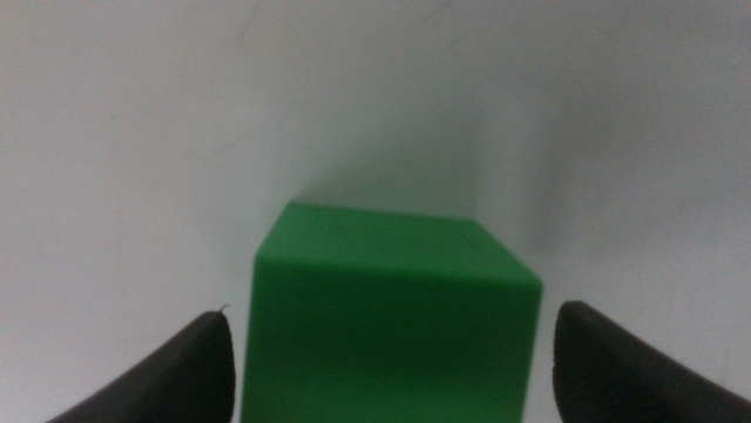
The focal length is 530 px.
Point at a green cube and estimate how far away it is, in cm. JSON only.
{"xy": [393, 317], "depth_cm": 10.0}
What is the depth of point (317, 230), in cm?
11.7
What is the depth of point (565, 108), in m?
0.139
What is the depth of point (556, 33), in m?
0.135
